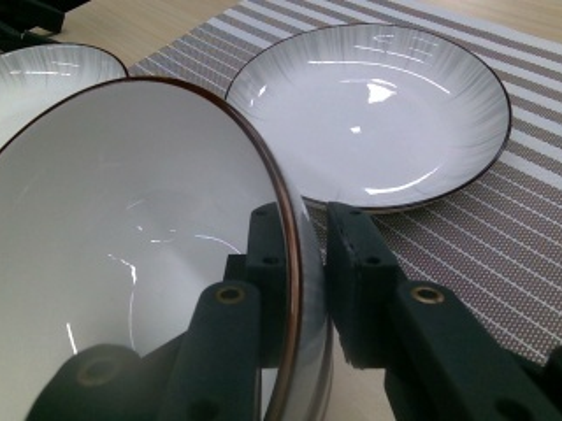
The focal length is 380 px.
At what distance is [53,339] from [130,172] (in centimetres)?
8.5

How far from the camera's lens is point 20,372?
16.1cm

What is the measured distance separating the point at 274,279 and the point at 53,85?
1.076ft

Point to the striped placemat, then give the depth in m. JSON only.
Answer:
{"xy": [533, 228], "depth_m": 0.219}

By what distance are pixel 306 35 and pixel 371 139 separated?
106mm

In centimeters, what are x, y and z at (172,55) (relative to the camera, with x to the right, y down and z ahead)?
(-10.2, -14.7, 35.8)

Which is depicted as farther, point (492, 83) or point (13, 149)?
point (492, 83)

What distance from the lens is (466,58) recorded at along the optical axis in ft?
0.88

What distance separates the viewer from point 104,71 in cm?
29.7

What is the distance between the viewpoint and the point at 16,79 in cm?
31.2

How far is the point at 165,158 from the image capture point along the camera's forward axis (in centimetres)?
16.9

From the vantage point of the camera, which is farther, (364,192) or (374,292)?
(364,192)

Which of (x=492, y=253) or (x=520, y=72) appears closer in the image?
(x=492, y=253)

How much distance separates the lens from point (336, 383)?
179 millimetres

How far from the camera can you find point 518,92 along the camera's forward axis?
287 millimetres

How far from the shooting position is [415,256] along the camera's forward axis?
215 mm

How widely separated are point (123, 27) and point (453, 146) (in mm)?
354

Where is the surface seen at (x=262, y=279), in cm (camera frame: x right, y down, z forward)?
(-0.4, 1.4, 7.6)
